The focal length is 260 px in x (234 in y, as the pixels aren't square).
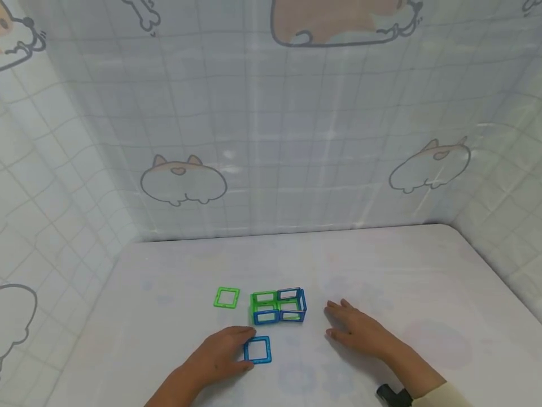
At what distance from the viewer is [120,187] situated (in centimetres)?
64.6

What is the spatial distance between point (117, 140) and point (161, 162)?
0.329ft

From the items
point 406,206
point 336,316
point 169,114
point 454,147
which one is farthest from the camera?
point 406,206

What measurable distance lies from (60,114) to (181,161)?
0.238 m

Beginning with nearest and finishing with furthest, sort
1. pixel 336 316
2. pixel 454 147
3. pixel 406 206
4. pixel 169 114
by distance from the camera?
pixel 169 114 < pixel 336 316 < pixel 454 147 < pixel 406 206

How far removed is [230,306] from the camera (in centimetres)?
62.6

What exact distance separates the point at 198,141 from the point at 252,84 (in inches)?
6.66

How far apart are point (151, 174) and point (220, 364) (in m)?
0.457

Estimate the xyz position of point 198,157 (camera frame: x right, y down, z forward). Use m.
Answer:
(-0.162, -0.113, 0.577)

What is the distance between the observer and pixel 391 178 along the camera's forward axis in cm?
66.7

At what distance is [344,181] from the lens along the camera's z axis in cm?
66.4

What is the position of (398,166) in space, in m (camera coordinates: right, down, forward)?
(0.302, -0.097, 0.641)

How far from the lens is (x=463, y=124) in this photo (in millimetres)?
588

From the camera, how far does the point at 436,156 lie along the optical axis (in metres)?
0.637

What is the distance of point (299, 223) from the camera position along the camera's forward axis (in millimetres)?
775

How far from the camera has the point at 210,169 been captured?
0.606m

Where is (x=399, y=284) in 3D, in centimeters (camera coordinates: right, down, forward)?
(30.6, 21.5, 64.3)

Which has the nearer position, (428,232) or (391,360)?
(391,360)

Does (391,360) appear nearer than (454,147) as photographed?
Yes

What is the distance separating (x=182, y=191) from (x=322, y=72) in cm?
42.6

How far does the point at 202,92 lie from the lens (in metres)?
0.479

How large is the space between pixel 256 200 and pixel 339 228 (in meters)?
0.290
